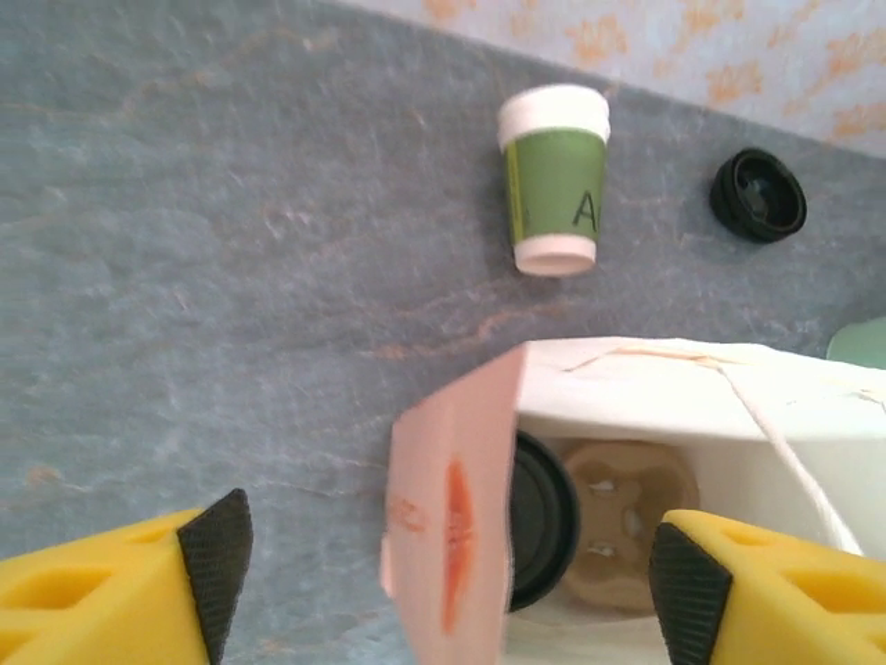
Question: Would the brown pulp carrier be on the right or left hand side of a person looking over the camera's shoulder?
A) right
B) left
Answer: A)

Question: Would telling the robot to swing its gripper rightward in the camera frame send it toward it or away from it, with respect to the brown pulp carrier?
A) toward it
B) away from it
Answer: A)

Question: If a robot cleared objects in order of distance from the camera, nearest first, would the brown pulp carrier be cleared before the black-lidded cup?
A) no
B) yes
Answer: A)

